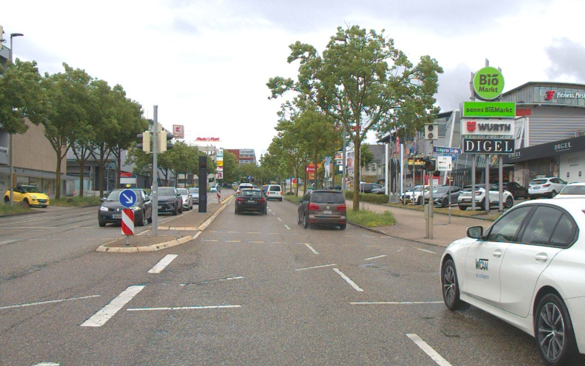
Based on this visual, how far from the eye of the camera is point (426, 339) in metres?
6.69

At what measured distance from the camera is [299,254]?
15284 mm

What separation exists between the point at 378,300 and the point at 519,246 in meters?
2.90

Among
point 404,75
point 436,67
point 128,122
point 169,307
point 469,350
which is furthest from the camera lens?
point 128,122

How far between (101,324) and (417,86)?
29.3 metres

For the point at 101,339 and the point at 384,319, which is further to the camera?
the point at 384,319

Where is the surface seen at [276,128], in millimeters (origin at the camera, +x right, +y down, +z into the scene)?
(-1709, -5382, 65918)

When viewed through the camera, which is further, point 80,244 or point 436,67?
point 436,67

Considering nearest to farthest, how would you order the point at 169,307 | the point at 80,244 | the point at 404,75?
the point at 169,307, the point at 80,244, the point at 404,75

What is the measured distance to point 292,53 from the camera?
3537 cm

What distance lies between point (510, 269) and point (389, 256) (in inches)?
359

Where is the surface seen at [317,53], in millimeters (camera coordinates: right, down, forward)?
(1368, -6815, 35169)

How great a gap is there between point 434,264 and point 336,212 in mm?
11485

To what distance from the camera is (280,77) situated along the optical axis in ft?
119

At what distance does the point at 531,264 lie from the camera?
6.21m

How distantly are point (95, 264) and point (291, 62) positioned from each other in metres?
24.8

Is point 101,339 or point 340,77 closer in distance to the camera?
point 101,339

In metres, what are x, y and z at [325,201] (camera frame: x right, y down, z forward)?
(1.35, 0.72, 25.70)

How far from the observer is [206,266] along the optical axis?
12.5m

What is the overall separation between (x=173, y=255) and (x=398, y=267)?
519 centimetres

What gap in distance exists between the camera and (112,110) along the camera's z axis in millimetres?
54019

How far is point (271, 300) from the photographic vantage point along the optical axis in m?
8.91

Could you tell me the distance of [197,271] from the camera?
11.9 metres
